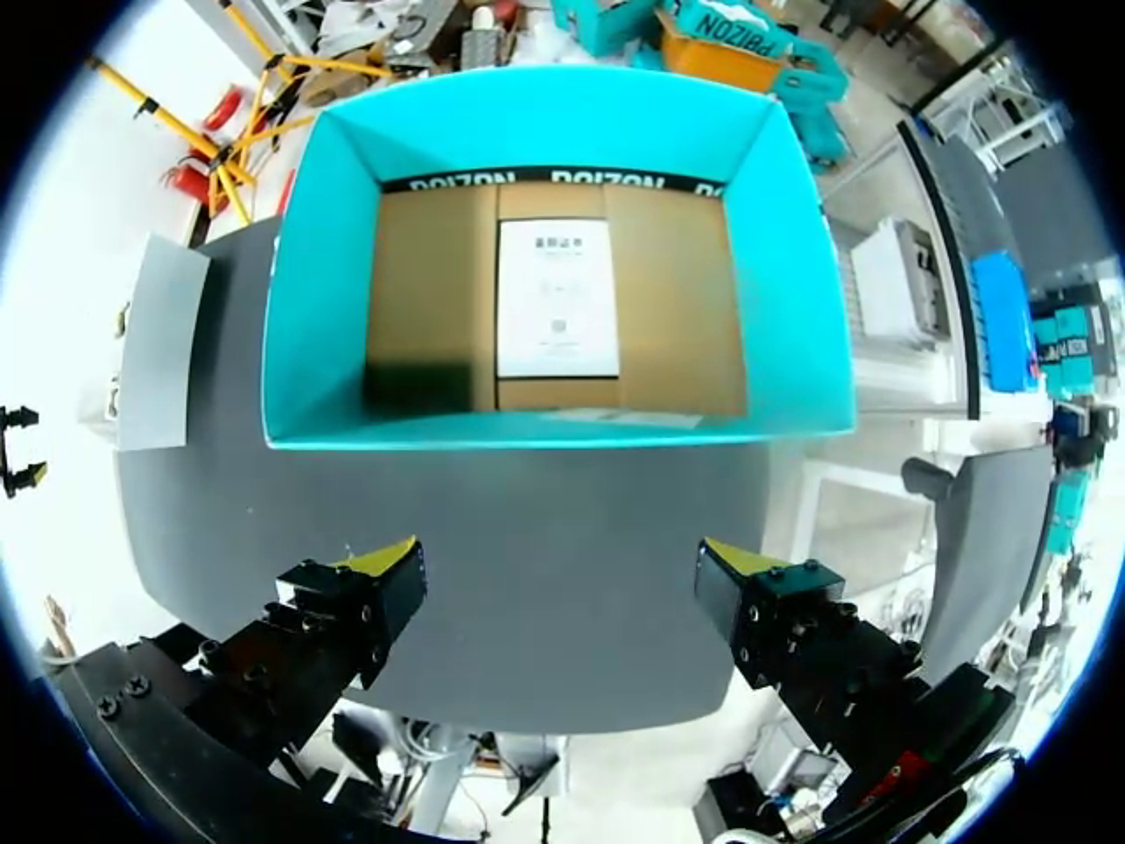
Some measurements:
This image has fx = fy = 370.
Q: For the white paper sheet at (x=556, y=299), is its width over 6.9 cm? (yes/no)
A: yes
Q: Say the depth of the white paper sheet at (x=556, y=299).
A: I'd say 0.344 m.
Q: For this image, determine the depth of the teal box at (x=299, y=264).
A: 0.214 m, roughly.
